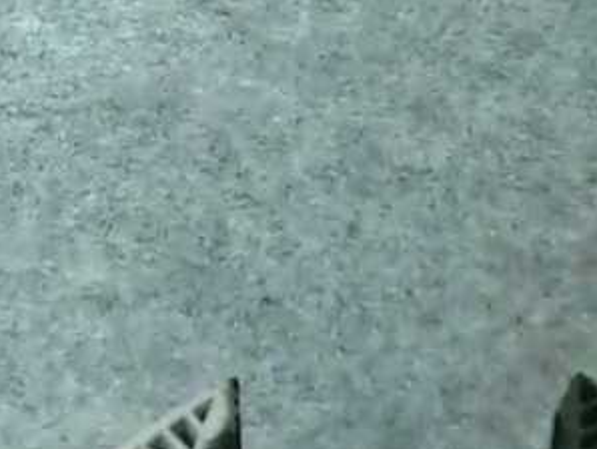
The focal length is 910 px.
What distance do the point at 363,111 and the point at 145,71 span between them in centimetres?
4.6

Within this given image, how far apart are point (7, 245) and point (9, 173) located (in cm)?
1.6

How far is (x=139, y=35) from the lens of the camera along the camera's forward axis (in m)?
0.193

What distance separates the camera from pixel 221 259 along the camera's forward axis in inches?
6.65

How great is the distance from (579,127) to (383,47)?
0.142 ft

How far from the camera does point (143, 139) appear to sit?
181 millimetres

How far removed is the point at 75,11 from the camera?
0.197 meters

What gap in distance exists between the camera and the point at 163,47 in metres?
0.192

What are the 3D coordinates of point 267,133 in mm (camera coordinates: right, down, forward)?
(-6, -18, 181)

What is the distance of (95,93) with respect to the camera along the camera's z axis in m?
0.187

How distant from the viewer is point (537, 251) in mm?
168

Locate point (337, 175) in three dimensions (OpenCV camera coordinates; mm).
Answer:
(8, -10, 176)

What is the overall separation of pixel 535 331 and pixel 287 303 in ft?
0.148

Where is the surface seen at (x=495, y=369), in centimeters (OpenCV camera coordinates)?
(3.5, 2.6, 15.8)

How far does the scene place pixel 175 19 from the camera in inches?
7.68

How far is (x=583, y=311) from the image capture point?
0.162 m

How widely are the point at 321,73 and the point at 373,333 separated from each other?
0.057 meters

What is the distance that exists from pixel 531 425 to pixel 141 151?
9.0 cm
